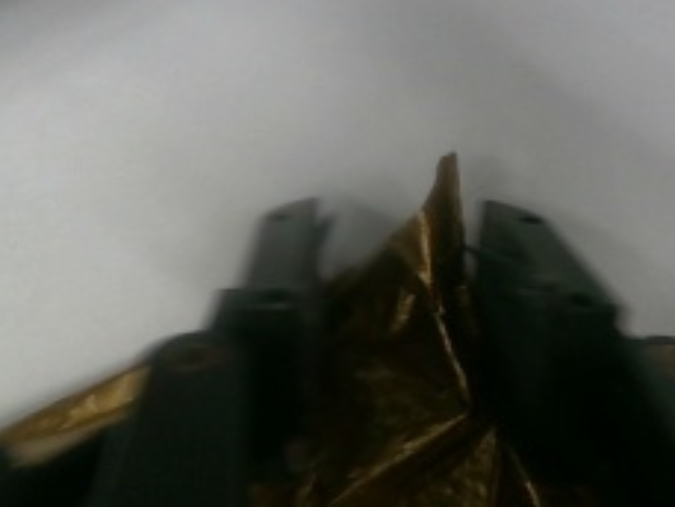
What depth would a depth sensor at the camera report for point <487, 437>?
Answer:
Estimated at 8.2 cm.
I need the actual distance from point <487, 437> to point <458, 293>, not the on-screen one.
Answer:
Somewhere around 2.0 cm.
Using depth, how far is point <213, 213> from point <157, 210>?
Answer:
approx 1.0 cm
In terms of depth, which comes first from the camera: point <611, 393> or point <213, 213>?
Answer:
point <611, 393>
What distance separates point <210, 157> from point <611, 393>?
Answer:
Roughly 7.4 cm in a straight line.
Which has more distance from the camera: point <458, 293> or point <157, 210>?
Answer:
Farther: point <157, 210>
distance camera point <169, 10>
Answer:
11.1 cm.
